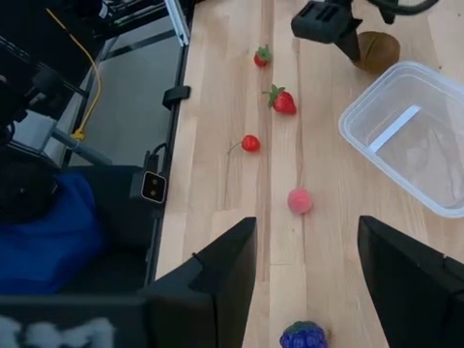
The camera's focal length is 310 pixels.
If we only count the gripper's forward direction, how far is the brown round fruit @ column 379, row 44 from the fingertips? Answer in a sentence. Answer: The brown round fruit @ column 379, row 44 lies ahead of the gripper tips, along the gripper axis, by 0.337 metres.
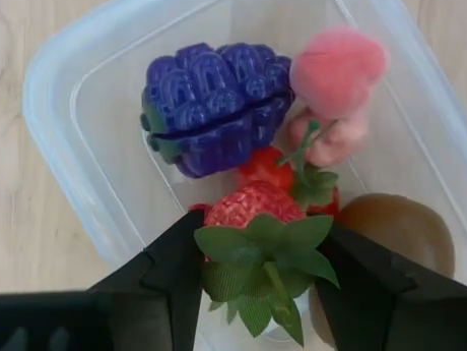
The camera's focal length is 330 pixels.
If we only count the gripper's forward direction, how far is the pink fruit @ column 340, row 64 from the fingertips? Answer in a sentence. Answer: The pink fruit @ column 340, row 64 lies ahead of the gripper tips, along the gripper axis, by 0.018 metres.
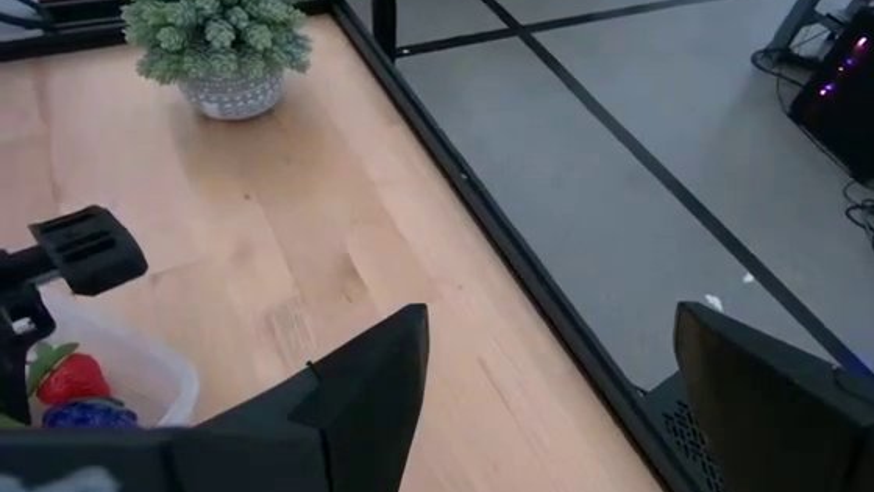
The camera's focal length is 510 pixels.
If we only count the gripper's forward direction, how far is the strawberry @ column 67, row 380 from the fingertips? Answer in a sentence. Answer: The strawberry @ column 67, row 380 lies ahead of the gripper tips, along the gripper axis, by 0.153 metres.
